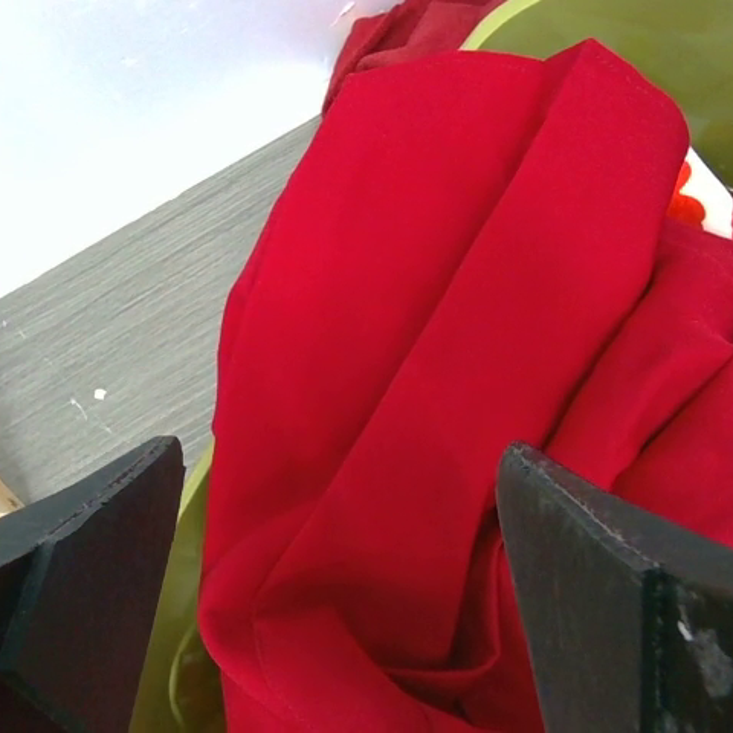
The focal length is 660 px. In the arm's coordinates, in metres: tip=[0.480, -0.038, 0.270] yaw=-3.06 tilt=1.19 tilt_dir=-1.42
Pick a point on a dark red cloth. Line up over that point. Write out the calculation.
Dark red cloth: at (478, 306)
Where the gripper would land: (370, 488)
Gap right in the image: about 0.036 m
Gap up in the image: about 0.054 m
Image right, in the arm's axes = (cos(yaw), sin(yaw)) = (cos(-3.06), sin(-3.06)) = (-0.997, -0.082)
Image up, in the arm's axes = (-sin(yaw), cos(yaw)) = (0.082, -0.997)
Move = gap right * image right + gap up * image up = 0.036 * (-0.997, -0.082) + 0.054 * (0.082, -0.997) = (-0.031, -0.057) m
New position = tip + move = (0.480, -0.038) + (-0.031, -0.057) = (0.449, -0.095) m
Distance to move = sqrt((-0.031)^2 + (-0.057)^2) = 0.065 m
Lined up before the move (within 0.02 m)? 0.065 >= 0.02, so no
